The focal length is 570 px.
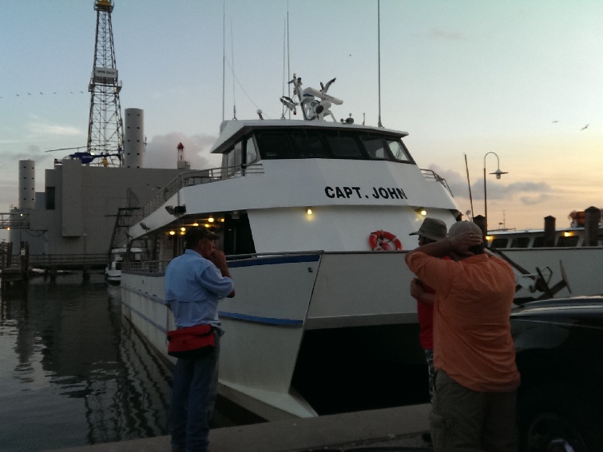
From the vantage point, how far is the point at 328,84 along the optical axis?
13160 mm

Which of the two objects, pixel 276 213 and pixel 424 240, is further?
pixel 276 213

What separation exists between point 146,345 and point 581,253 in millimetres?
10449

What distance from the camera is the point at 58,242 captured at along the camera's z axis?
160 ft

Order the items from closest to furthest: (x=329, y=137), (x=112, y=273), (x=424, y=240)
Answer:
1. (x=424, y=240)
2. (x=329, y=137)
3. (x=112, y=273)

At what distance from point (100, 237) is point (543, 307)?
49286 millimetres

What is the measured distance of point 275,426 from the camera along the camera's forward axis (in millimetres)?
5143

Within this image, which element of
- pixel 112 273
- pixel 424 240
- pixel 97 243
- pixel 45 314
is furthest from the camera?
pixel 97 243

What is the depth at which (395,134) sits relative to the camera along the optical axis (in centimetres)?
1121

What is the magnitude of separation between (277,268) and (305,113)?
22.5 feet

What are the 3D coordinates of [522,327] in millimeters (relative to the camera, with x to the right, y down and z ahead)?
(1385, 639, 3657)

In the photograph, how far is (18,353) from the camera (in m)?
13.8

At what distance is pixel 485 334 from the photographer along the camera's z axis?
3053 millimetres

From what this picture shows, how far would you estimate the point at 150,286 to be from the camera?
13059mm

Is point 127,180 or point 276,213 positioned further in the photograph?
point 127,180

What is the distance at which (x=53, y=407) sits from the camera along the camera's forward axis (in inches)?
355

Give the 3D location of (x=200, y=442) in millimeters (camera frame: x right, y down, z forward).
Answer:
(-753, 1619, 4224)

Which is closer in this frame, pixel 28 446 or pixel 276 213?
pixel 28 446

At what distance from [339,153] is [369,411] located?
5.75 metres

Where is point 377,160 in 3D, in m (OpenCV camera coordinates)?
(1.37, -1.20, 10.43)

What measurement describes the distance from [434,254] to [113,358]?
11640 mm

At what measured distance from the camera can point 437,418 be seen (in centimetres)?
315

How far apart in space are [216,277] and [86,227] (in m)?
47.8
